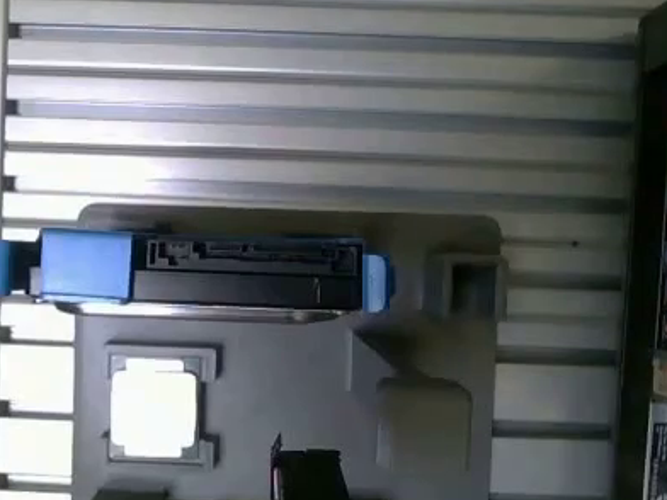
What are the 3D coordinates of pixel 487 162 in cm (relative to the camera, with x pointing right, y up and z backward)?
(7.9, 4.5, -35.8)

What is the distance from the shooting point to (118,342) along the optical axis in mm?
330

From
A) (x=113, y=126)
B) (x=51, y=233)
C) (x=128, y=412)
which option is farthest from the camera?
(x=113, y=126)

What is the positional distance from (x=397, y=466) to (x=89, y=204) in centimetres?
21.4

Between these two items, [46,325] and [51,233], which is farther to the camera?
[46,325]

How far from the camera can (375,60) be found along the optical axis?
0.353 metres

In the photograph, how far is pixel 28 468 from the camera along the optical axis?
33.5cm

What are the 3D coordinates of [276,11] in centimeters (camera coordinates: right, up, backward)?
(-3.0, 12.4, -34.8)

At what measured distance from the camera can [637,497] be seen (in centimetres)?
34.9

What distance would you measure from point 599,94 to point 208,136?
20.4 centimetres

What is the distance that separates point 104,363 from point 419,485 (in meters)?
0.175

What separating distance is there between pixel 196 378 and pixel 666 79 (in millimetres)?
272

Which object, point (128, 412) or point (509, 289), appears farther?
point (509, 289)

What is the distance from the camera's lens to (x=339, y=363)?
34.4 centimetres

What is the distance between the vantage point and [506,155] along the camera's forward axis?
35.9 centimetres

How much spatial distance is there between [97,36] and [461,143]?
0.199 meters

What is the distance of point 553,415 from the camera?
36.2 cm

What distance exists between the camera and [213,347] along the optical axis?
1.100 feet

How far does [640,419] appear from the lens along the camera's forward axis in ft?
1.148

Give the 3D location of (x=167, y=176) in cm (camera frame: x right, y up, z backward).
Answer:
(-8.7, 3.9, -34.3)

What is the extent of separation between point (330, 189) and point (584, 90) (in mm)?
141

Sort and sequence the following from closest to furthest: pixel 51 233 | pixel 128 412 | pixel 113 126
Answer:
pixel 51 233, pixel 128 412, pixel 113 126
